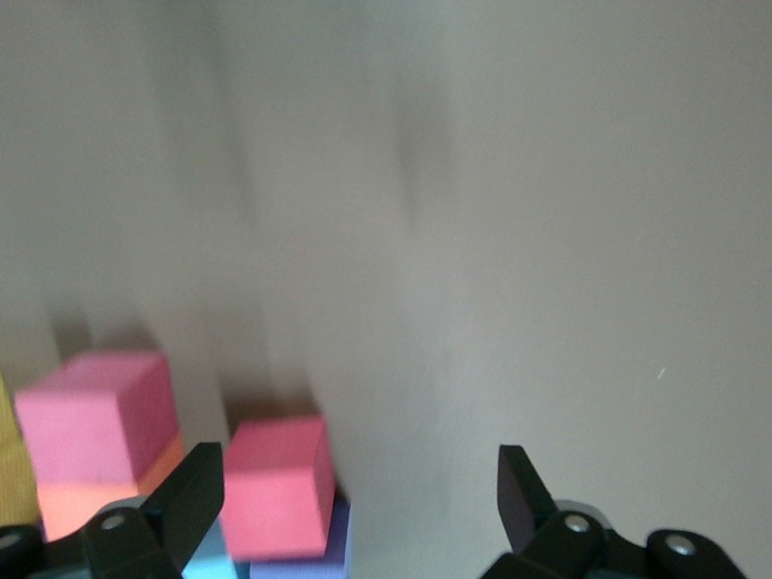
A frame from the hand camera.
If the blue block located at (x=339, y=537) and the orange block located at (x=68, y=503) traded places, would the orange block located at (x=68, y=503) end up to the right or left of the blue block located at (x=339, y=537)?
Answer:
right
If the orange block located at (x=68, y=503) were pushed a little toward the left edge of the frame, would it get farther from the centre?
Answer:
yes
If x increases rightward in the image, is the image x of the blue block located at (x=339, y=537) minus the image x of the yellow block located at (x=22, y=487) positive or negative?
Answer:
positive
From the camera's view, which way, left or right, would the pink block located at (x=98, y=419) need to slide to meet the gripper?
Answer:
right
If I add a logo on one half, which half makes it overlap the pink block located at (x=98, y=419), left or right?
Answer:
left
